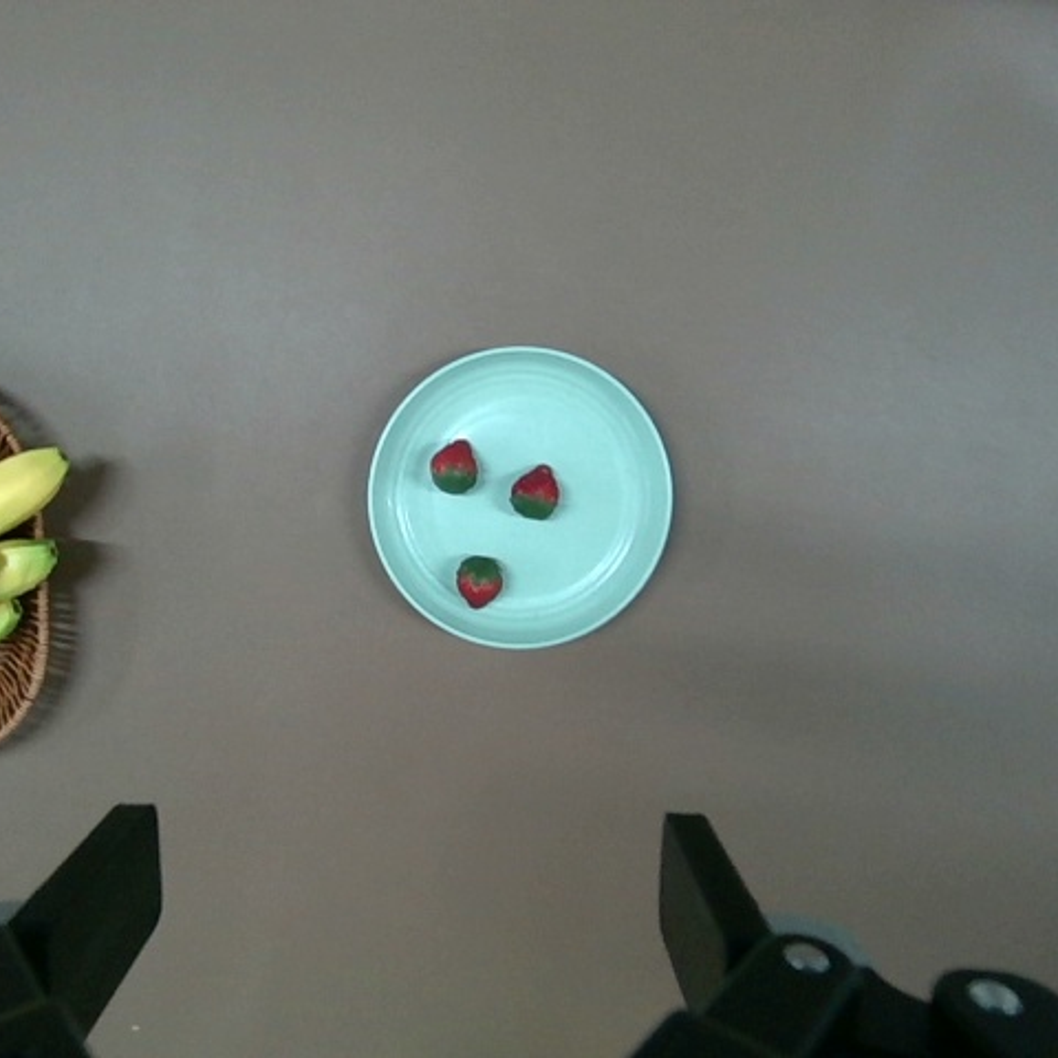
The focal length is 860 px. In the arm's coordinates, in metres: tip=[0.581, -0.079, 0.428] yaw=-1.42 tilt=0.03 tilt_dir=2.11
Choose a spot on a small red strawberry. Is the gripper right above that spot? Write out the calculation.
Small red strawberry: at (481, 574)
Going straight down, the gripper lands at: (467, 571)
Error right in the picture ≈ 0.009 m
Error up in the picture ≈ -0.001 m
Picture right, in the arm's axes = (cos(yaw), sin(yaw)) = (cos(-1.42), sin(-1.42)) = (0.150, -0.989)
Picture up, in the arm's axes = (-sin(yaw), cos(yaw)) = (0.989, 0.150)
Move = error right × picture right + error up × picture up = 0.009 × (0.150, -0.989) + (-0.001) × (0.989, 0.150) = (0.000, -0.009) m
Target = tip + move = (0.581, -0.079) + (0.000, -0.009) = (0.581, -0.088) m
Distance to move = √(0.000² + (-0.009)²) = 0.009 m
Lined up (within 0.02 m)? 0.009 < 0.02, so yes
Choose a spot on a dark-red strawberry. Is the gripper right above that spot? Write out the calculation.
Dark-red strawberry: at (450, 463)
Going straight down, the gripper lands at: (467, 571)
Error right in the picture ≈ -0.008 m
Error up in the picture ≈ 0.071 m
Picture right, in the arm's axes = (cos(yaw), sin(yaw)) = (cos(-1.42), sin(-1.42)) = (0.150, -0.989)
Picture up, in the arm's axes = (-sin(yaw), cos(yaw)) = (0.989, 0.150)
Move = error right × picture right + error up × picture up = -0.008 × (0.150, -0.989) + 0.071 × (0.989, 0.150) = (0.069, 0.019) m
Target = tip + move = (0.581, -0.079) + (0.069, 0.019) = (0.650, -0.060) m
Distance to move = √(0.069² + 0.019²) = 0.072 m
Lined up (within 0.02 m)? 0.072 ≥ 0.02, so no
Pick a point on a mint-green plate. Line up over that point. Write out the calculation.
Mint-green plate: at (530, 406)
Going straight down, the gripper lands at: (467, 571)
Error right in the picture ≈ 0.044 m
Error up in the picture ≈ 0.108 m
Picture right, in the arm's axes = (cos(yaw), sin(yaw)) = (cos(-1.42), sin(-1.42)) = (0.150, -0.989)
Picture up, in the arm's axes = (-sin(yaw), cos(yaw)) = (0.989, 0.150)
Move = error right × picture right + error up × picture up = 0.044 × (0.150, -0.989) + 0.108 × (0.989, 0.150) = (0.113, -0.027) m
Target = tip + move = (0.581, -0.079) + (0.113, -0.027) = (0.694, -0.106) m
Distance to move = √(0.113² + (-0.027)²) = 0.116 m
Lined up already (within 0.02 m)? 0.116 ≥ 0.02, so no
